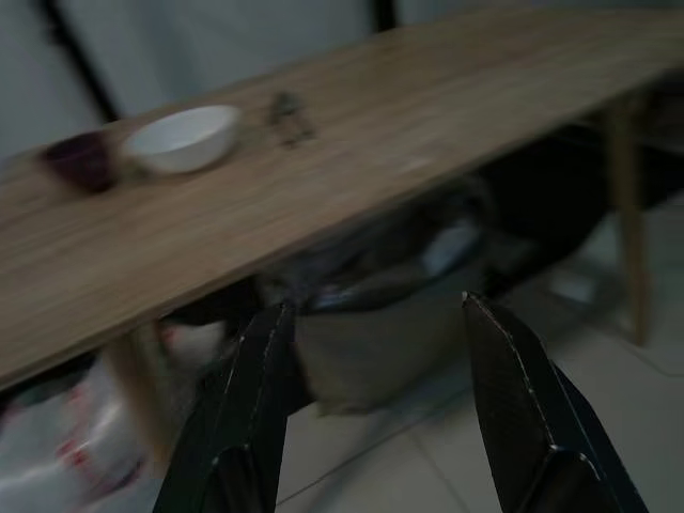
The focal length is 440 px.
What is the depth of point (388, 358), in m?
0.910
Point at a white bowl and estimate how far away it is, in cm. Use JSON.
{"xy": [205, 139], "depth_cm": 56.4}
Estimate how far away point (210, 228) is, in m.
0.487
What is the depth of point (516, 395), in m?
0.080
